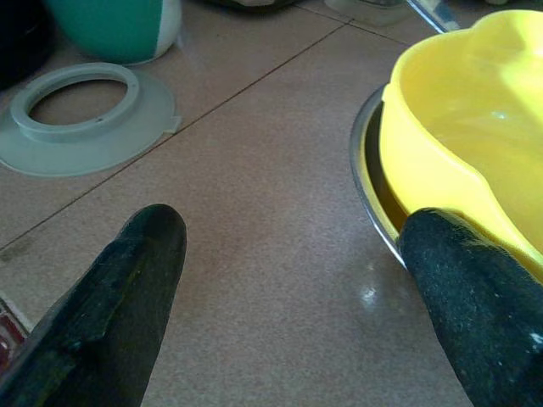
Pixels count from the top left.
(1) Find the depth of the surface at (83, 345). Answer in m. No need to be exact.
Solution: It's about 0.05 metres away.
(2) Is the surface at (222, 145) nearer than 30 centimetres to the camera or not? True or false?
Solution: true
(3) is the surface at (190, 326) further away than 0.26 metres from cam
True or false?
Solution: false
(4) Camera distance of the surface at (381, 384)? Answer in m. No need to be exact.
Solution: The surface at (381, 384) sits about 0.12 metres away.
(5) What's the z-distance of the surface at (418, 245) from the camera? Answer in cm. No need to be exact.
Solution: It's roughly 9 centimetres from the lens.
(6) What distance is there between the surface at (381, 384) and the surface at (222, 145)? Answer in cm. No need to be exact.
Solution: Best guess: 14 centimetres.
